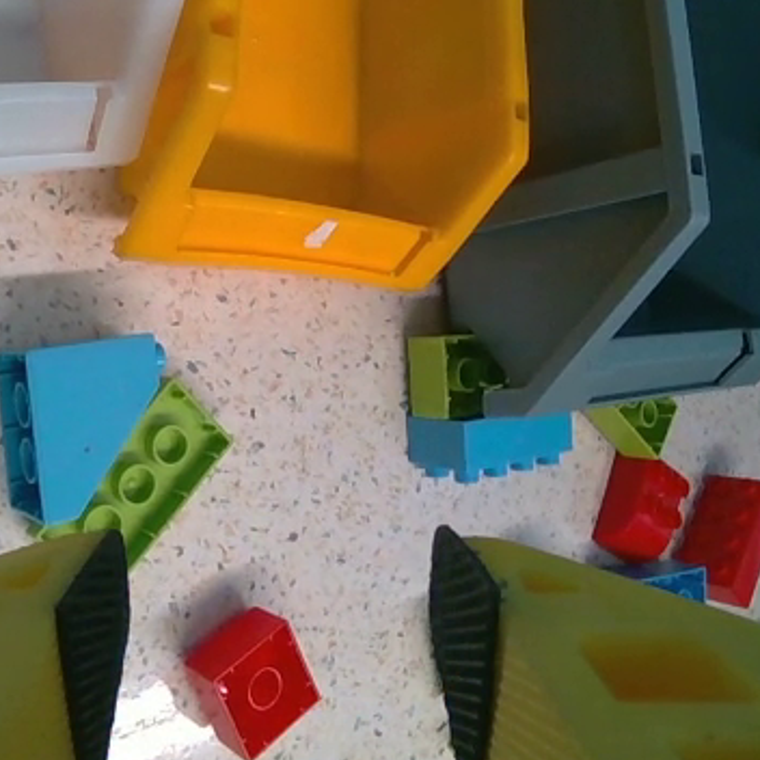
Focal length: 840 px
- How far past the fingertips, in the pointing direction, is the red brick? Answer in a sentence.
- Along where the gripper points, the separation between its tips and the red brick is 10.8 cm.
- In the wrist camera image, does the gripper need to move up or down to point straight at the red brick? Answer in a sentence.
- The gripper, to aim squarely at the red brick, must move in the image down.
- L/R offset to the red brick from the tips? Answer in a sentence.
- To be in line with the red brick, the fingertips should slide 0.8 cm left.
